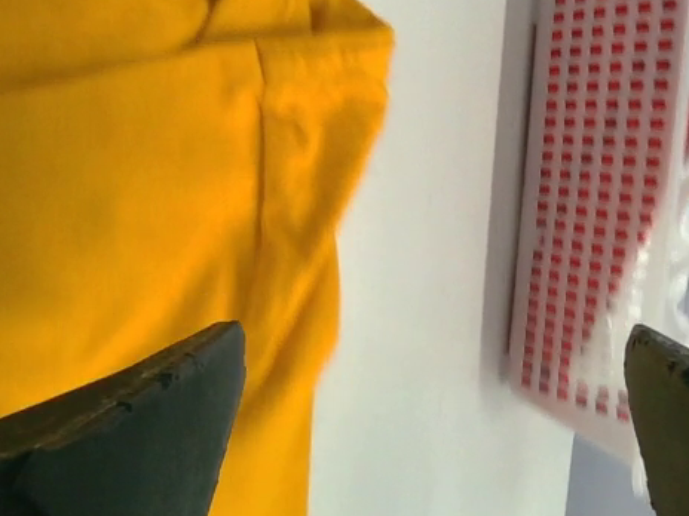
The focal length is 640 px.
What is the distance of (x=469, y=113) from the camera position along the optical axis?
0.34m

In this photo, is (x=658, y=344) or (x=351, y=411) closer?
(x=658, y=344)

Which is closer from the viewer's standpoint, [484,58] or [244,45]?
[244,45]

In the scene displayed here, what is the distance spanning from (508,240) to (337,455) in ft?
0.62

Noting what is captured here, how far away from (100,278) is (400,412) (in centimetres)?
18.5

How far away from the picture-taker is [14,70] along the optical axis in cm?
15.5

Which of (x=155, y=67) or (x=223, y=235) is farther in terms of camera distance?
(x=223, y=235)

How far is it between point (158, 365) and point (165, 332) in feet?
0.26

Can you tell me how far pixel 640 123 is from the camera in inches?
12.99

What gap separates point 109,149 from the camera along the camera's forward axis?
0.17 meters

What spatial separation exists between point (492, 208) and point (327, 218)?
0.18 meters

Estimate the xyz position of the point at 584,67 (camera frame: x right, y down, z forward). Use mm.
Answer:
(138, -111, 355)

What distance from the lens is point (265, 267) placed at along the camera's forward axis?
0.22m

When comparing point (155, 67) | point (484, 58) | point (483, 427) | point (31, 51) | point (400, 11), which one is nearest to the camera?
point (31, 51)

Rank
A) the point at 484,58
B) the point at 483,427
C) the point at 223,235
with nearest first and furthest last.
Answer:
the point at 223,235 < the point at 484,58 < the point at 483,427

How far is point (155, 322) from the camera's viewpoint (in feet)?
0.63

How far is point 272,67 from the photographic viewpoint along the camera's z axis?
206 mm

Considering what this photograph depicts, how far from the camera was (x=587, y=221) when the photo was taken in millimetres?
360

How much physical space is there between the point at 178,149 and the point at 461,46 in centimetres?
18.8

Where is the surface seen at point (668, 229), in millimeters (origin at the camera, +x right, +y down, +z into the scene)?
(173, -16, 324)

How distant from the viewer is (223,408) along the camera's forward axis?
0.14 metres

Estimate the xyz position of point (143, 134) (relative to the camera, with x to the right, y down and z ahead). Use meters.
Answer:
(-0.054, -0.034, 0.181)

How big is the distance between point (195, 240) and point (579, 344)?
0.849 feet
